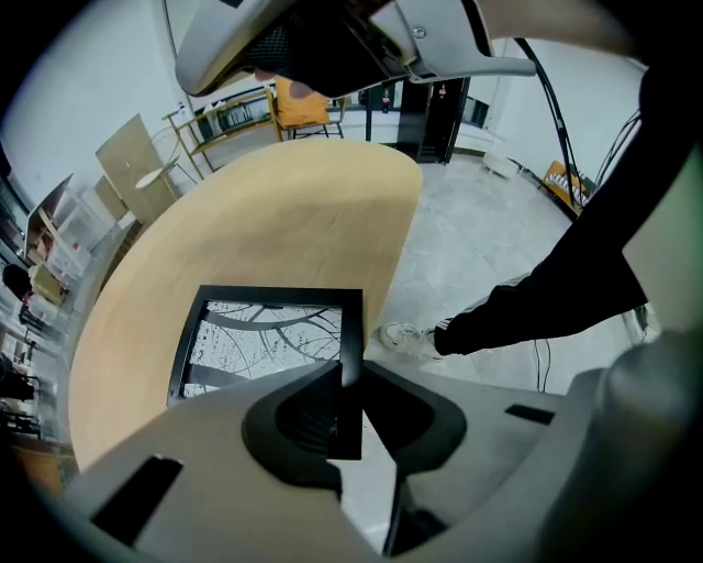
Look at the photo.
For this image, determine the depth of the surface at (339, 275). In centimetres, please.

15.1

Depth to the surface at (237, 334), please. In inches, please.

4.4

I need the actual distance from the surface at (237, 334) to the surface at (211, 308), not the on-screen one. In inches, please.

1.7

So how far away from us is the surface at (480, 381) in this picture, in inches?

20.3

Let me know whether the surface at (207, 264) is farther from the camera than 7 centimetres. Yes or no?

Yes.

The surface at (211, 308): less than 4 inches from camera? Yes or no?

No.

